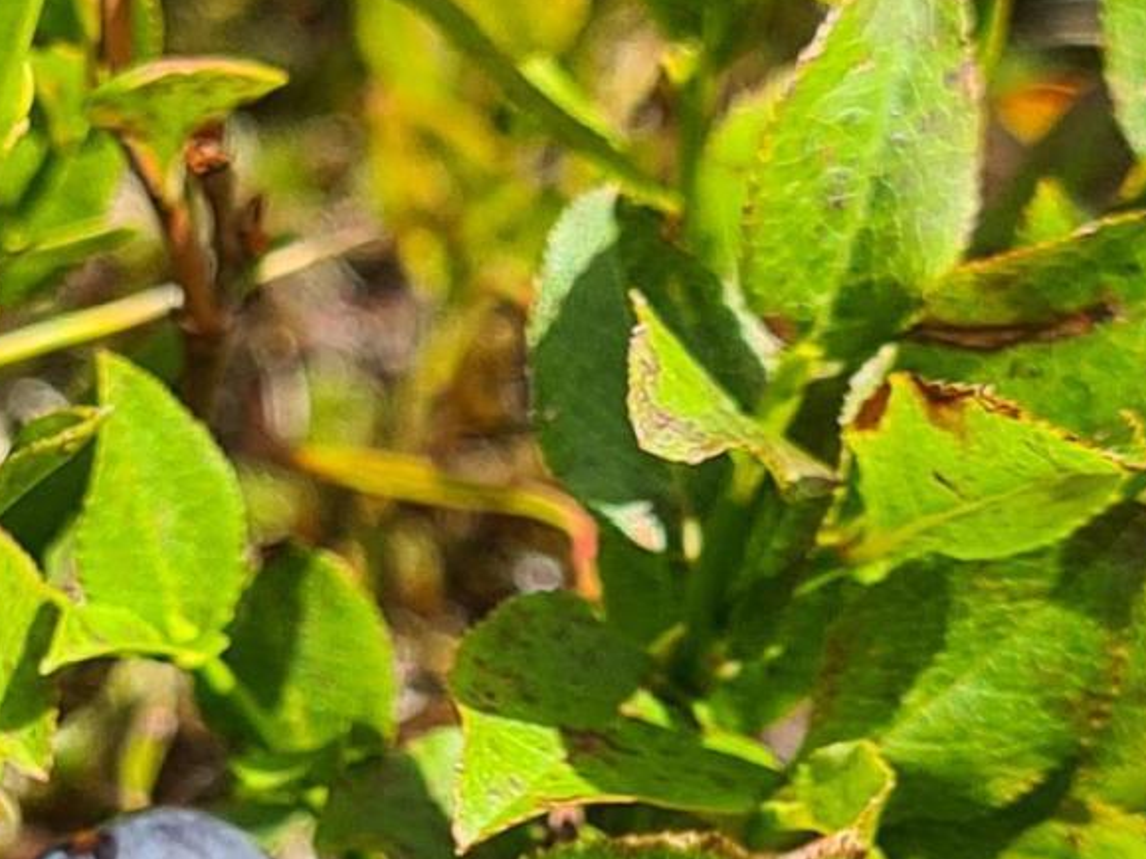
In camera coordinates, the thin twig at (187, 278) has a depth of 0.136 m.
